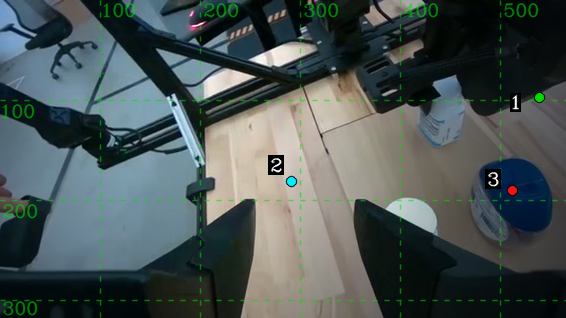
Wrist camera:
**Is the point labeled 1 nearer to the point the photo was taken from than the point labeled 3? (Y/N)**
N

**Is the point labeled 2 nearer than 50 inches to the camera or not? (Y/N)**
Y

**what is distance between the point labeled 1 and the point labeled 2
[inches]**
15.3

